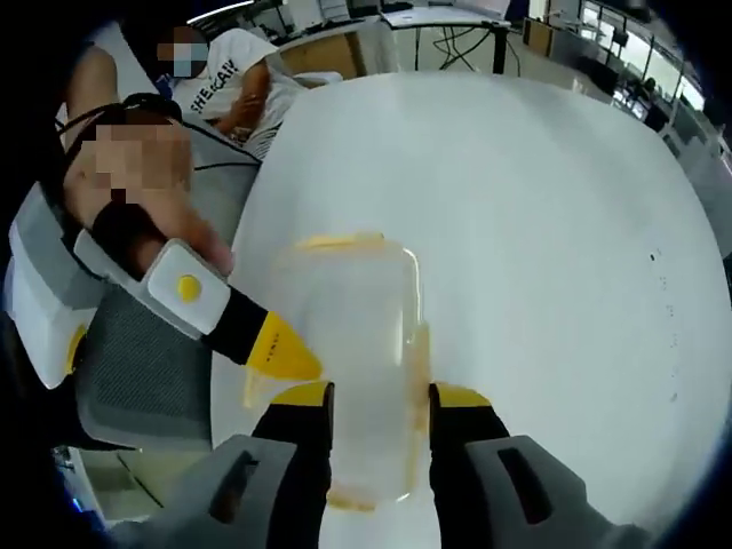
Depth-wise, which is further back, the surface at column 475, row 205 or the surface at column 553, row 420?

The surface at column 475, row 205

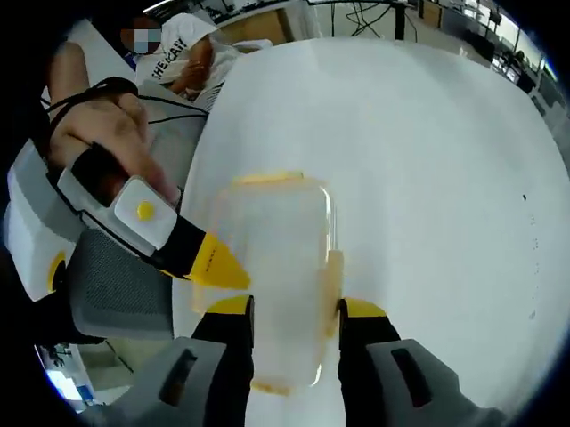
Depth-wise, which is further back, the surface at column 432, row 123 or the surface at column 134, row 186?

The surface at column 432, row 123

